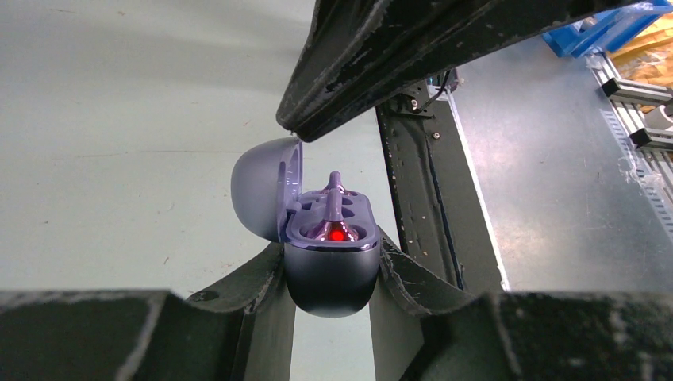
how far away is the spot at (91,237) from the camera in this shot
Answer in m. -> Maybe 0.31 m.
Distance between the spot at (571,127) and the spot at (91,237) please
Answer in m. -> Straight line: 0.70 m.
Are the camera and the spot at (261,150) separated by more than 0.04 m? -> yes
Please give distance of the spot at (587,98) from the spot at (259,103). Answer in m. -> I'd say 0.61 m.
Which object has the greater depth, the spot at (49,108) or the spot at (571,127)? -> My answer is the spot at (571,127).
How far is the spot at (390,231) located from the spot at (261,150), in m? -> About 0.31 m apart.
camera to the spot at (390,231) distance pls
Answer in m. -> Estimated at 0.39 m.
